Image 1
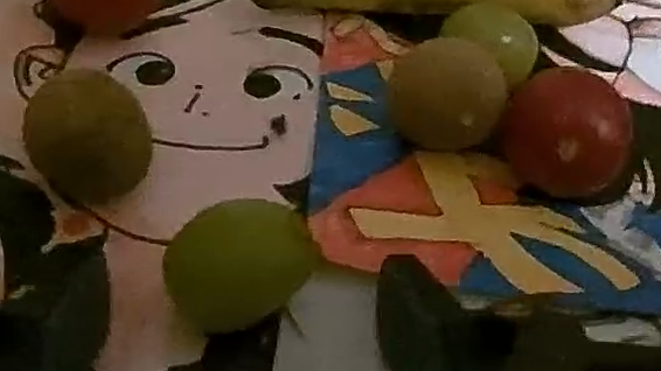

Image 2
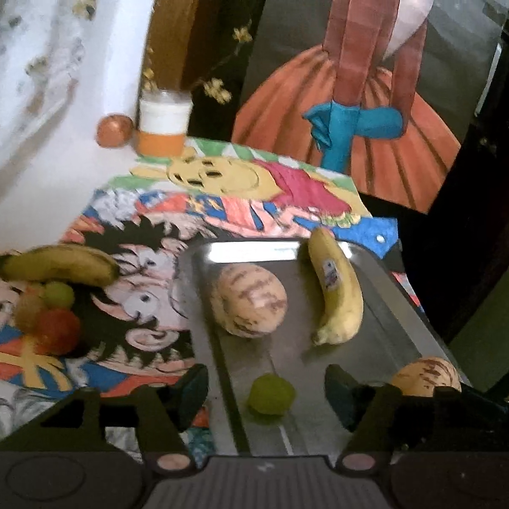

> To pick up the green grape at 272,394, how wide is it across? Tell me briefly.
roughly 1.0 inches
